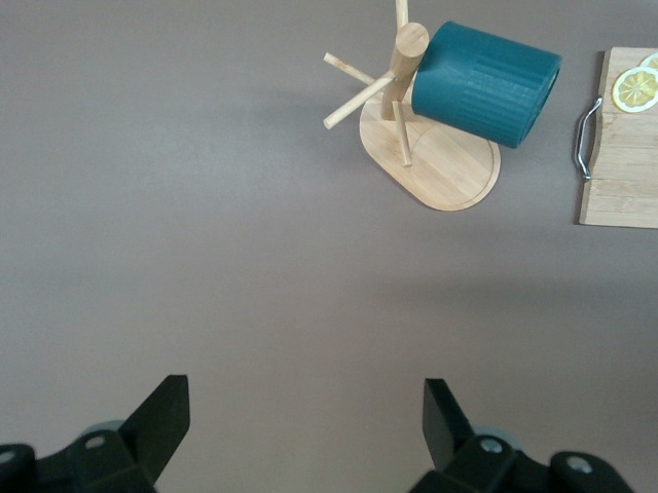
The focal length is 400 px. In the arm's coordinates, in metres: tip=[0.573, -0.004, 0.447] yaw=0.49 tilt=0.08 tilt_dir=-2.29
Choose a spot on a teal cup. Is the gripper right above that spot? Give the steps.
Teal cup: pixel (483, 84)
Where the gripper would land: (346, 256)
Error right in the image ≈ 0.123 m
Error up in the image ≈ 0.175 m
Image right, in the arm's axes = (cos(yaw), sin(yaw)) = (cos(0.49), sin(0.49)) = (0.882, 0.471)
Image up, in the arm's axes = (-sin(yaw), cos(yaw)) = (-0.471, 0.882)
Move = error right · image right + error up · image up = 0.123 · (0.882, 0.471) + 0.175 · (-0.471, 0.882) = (0.026, 0.212) m
Target = tip + move = (0.573, -0.004) + (0.026, 0.212) = (0.599, 0.208) m
Length of the move = √(0.026² + 0.212²) = 0.214 m
Lined up (within 0.02 m)? 0.214 ≥ 0.02, so no
